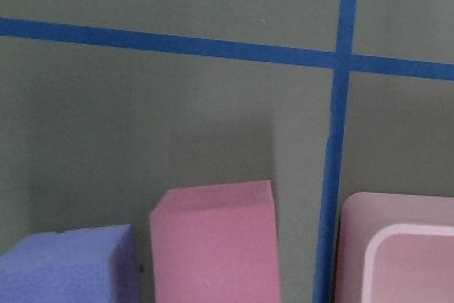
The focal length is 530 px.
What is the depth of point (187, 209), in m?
0.266
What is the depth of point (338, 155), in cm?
32.0
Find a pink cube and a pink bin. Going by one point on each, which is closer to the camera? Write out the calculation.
Pink cube: pixel (212, 232), depth ≈ 25.9 cm
Pink bin: pixel (446, 280), depth ≈ 32.1 cm
Compare the depths: 25.9 < 32.1
Closer to the camera: pink cube
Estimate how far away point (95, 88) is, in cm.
31.5
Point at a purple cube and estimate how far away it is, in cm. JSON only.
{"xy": [62, 293], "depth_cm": 24.0}
